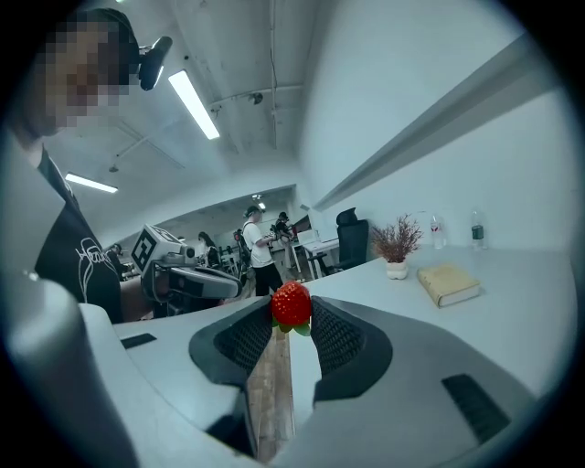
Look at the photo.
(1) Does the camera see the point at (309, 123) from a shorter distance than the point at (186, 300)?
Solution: No
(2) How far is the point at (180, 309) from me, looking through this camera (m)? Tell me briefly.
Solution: That's 0.17 metres.
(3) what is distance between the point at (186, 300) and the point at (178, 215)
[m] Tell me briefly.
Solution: About 3.65 metres apart.
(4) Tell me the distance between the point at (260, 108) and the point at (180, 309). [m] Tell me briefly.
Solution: It's about 2.83 metres.
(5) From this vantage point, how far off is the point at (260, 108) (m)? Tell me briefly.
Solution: Roughly 1.87 metres from the viewpoint.
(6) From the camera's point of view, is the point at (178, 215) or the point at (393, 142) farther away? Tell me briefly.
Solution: It's the point at (178, 215).
